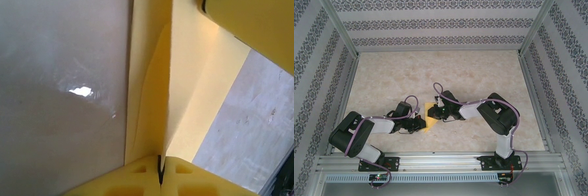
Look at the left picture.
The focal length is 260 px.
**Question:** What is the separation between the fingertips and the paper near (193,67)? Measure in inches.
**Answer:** 1.5 inches

